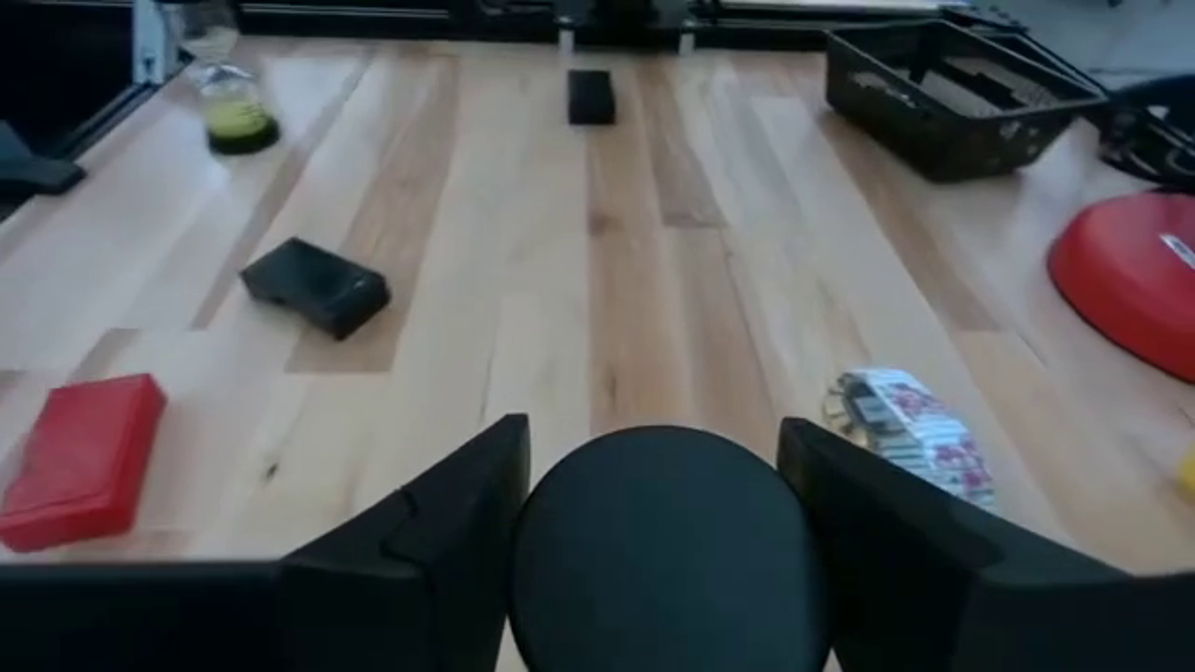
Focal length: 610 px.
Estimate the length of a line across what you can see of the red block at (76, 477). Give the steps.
True span ≈ 6.1 cm
Endpoints: (59, 544), (102, 382)
Span in pixels = sqrt((102 - 59)^2 + (544 - 382)^2) = 168 px
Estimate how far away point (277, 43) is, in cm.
52.4
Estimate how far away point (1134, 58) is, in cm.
282.7
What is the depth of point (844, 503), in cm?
8.2
